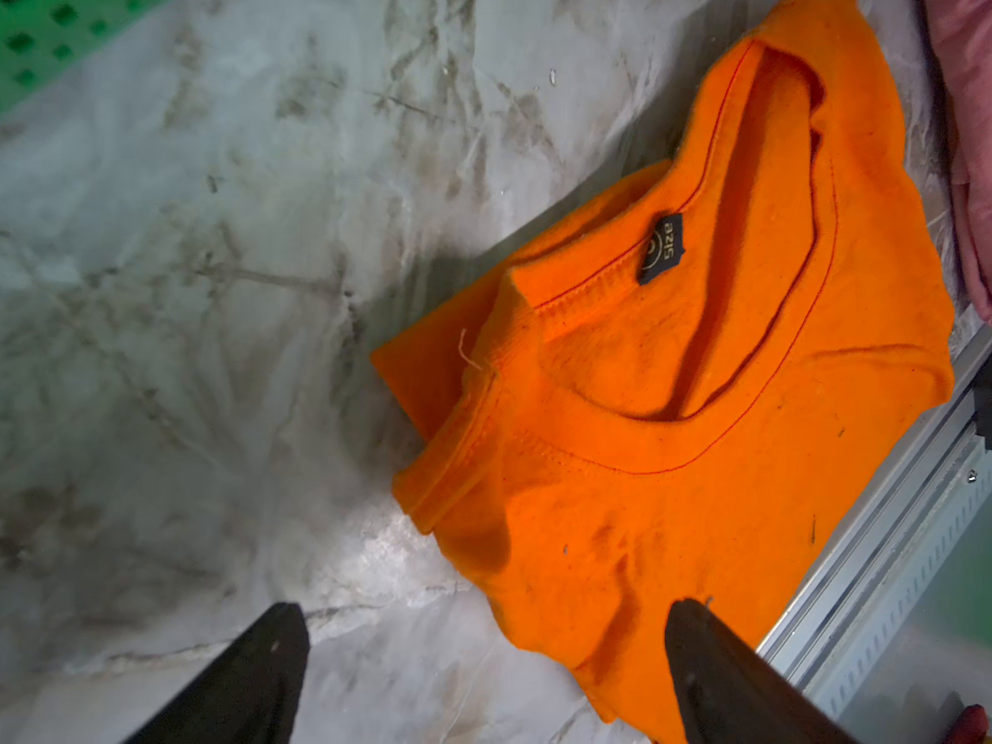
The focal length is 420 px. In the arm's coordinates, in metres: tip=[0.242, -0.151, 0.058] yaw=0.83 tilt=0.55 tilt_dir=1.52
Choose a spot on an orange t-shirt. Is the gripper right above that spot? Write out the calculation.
Orange t-shirt: at (661, 429)
Going straight down, the gripper lands at: (430, 531)
Gap right in the image ~ 0.075 m
Gap up in the image ~ 0.029 m
Image right, in the arm's axes = (cos(yaw), sin(yaw)) = (cos(0.83), sin(0.83)) = (0.675, 0.738)
Image up, in the arm's axes = (-sin(yaw), cos(yaw)) = (-0.738, 0.675)
Move = gap right * image right + gap up * image up = 0.075 * (0.675, 0.738) + 0.029 * (-0.738, 0.675) = (0.029, 0.075) m
Target = tip + move = (0.242, -0.151) + (0.029, 0.075) = (0.271, -0.076) m
Length of the move = sqrt(0.029**2 + 0.075**2) = 0.080 m
Lined up (within 0.02 m)? 0.080 >= 0.02, so no
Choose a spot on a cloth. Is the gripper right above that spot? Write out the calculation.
Cloth: at (975, 29)
Going straight down, the gripper lands at: (430, 531)
Gap right in the image ~ 0.256 m
Gap up in the image ~ 0.190 m
Image right, in the arm's axes = (cos(yaw), sin(yaw)) = (cos(0.83), sin(0.83)) = (0.675, 0.738)
Image up, in the arm's axes = (-sin(yaw), cos(yaw)) = (-0.738, 0.675)
Move = gap right * image right + gap up * image up = 0.256 * (0.675, 0.738) + 0.190 * (-0.738, 0.675) = (0.033, 0.317) m
Target = tip + move = (0.242, -0.151) + (0.033, 0.317) = (0.275, 0.166) m
Length of the move = sqrt(0.033**2 + 0.317**2) = 0.319 m
Lined up (within 0.02 m)? 0.319 >= 0.02, so no
